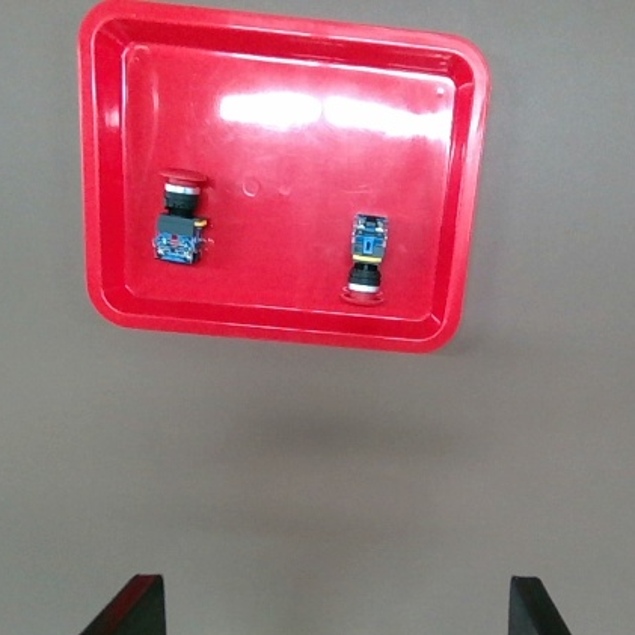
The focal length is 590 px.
**Question:** I need to point straight at the red tray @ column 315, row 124. How much left/right, how much up/down, in meters? Answer in JSON. Use signs: + is right and up.
**Answer:** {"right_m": -0.042, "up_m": 0.243}

**Question:** how far forward must the claw go to be level with the red tray
Use meters. Answer in JSON.
**Answer:** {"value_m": 0.364}

